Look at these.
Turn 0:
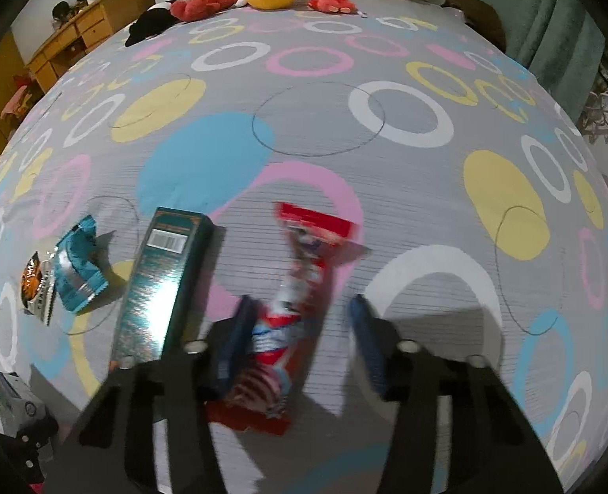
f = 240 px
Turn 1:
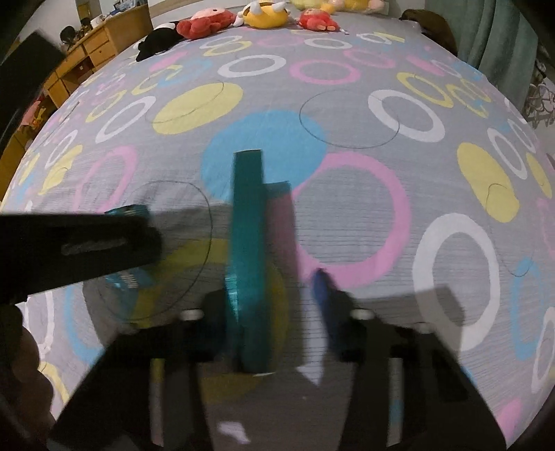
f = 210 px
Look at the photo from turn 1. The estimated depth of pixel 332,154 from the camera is 16 cm.
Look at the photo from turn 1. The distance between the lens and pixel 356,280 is 12 cm.
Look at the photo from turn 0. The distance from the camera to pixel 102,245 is 13 cm.
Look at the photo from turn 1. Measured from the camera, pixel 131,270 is 11 cm away.
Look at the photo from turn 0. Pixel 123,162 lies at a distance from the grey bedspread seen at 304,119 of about 16 cm.
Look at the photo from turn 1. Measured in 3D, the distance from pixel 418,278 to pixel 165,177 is 21 cm.
